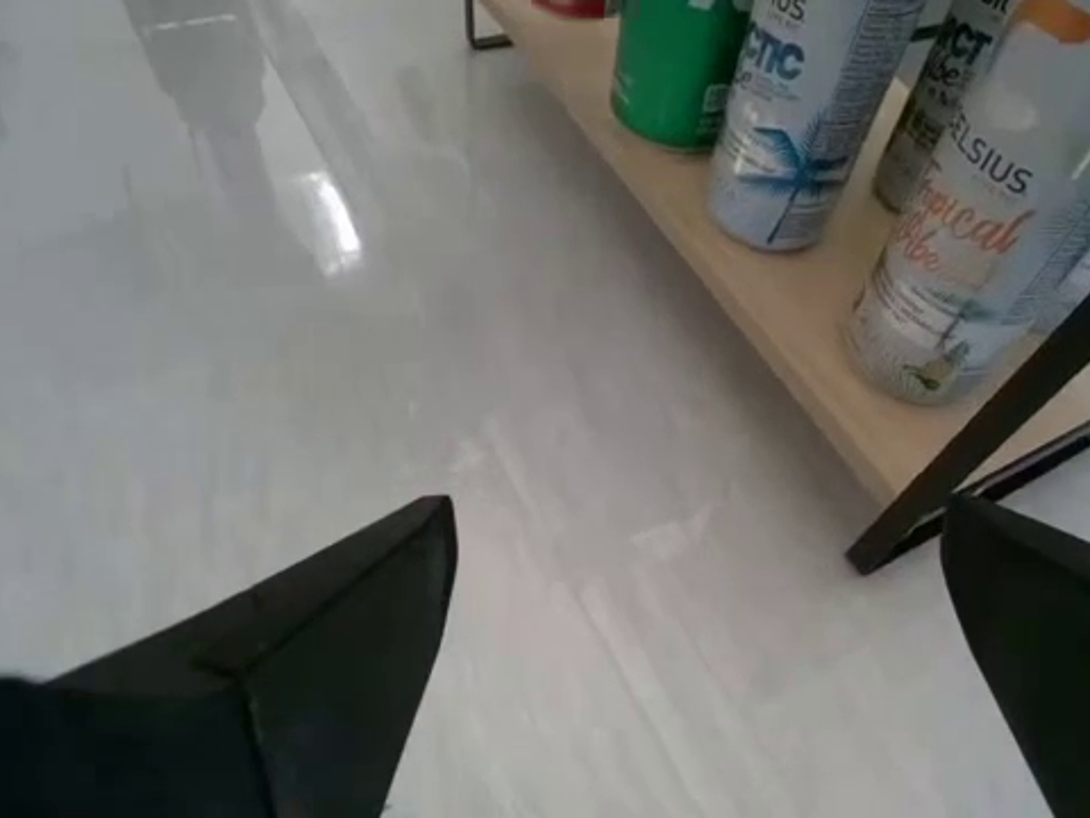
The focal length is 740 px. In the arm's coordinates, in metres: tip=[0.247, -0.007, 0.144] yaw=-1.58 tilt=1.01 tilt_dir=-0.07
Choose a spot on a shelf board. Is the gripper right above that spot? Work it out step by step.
Shelf board: at (784, 294)
Spot straight below the gripper: (623, 756)
Error right in the picture ≈ 0.062 m
Error up in the picture ≈ 0.170 m
Picture right, in the arm's axes = (cos(yaw), sin(yaw)) = (cos(-1.58), sin(-1.58)) = (-0.009, -1.000)
Picture up, in the arm's axes = (-sin(yaw), cos(yaw)) = (1.000, -0.009)
Move = error right * picture right + error up * picture up = 0.062 * (-0.009, -1.000) + 0.170 * (1.000, -0.009) = (0.169, -0.064) m
New position = tip + move = (0.247, -0.007) + (0.169, -0.064) = (0.416, -0.071) m
Length of the move = sqrt(0.169^2 + (-0.064)^2) = 0.181 m
Lined up (within 0.02 m)? 0.181 >= 0.02, so no
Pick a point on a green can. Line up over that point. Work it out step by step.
Green can: at (682, 35)
Spot straight below the gripper: (623, 756)
Error right in the picture ≈ 0.014 m
Error up in the picture ≈ 0.260 m
Picture right, in the arm's axes = (cos(yaw), sin(yaw)) = (cos(-1.58), sin(-1.58)) = (-0.009, -1.000)
Picture up, in the arm's axes = (-sin(yaw), cos(yaw)) = (1.000, -0.009)
Move = error right * picture right + error up * picture up = 0.014 * (-0.009, -1.000) + 0.260 * (1.000, -0.009) = (0.260, -0.016) m
New position = tip + move = (0.247, -0.007) + (0.260, -0.016) = (0.507, -0.023) m
Length of the move = sqrt(0.260^2 + (-0.016)^2) = 0.260 m
Lined up before moving (within 0.02 m)? 0.260 >= 0.02, so no
